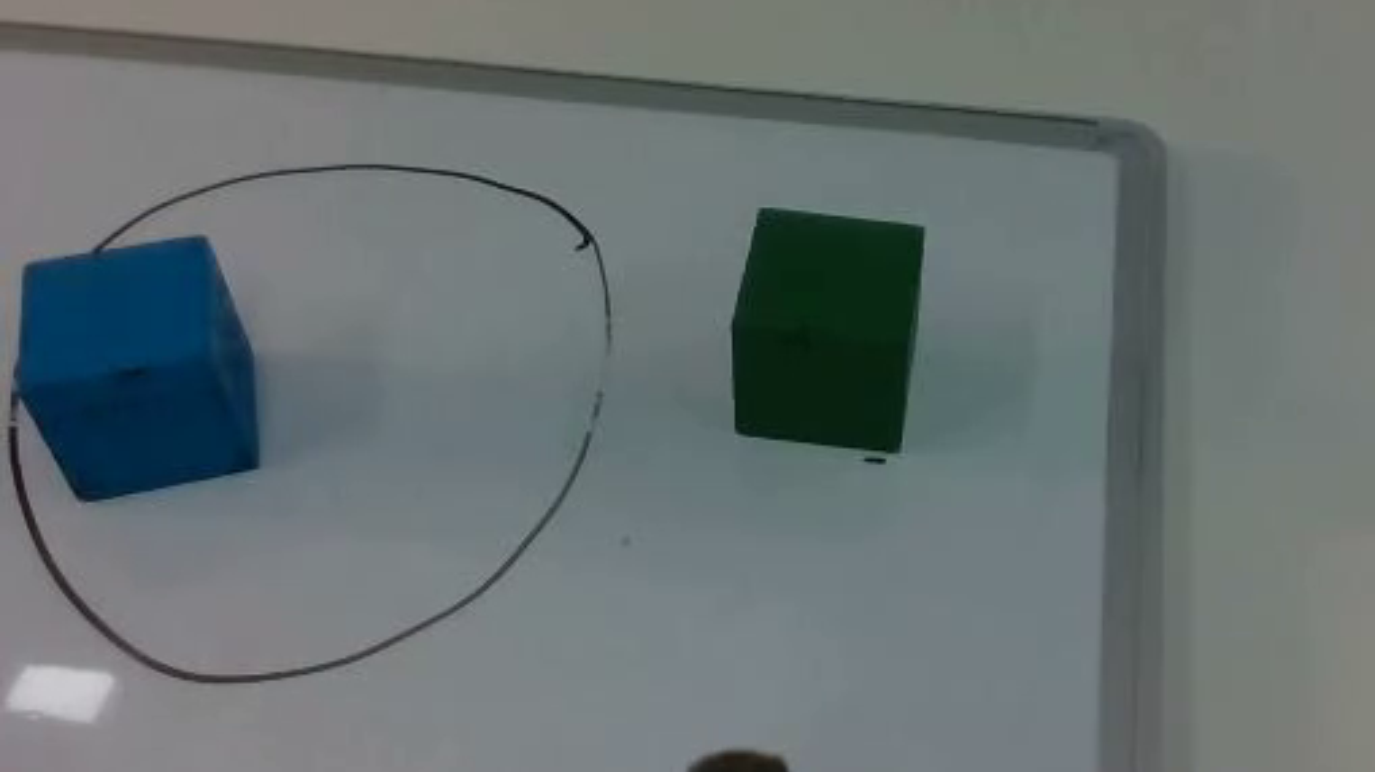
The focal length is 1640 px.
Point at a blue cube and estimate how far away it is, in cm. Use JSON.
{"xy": [136, 365], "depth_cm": 43.2}
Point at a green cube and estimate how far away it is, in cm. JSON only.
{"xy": [825, 327], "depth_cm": 44.6}
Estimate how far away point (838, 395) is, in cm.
46.4
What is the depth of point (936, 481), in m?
0.474
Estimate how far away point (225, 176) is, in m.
0.561
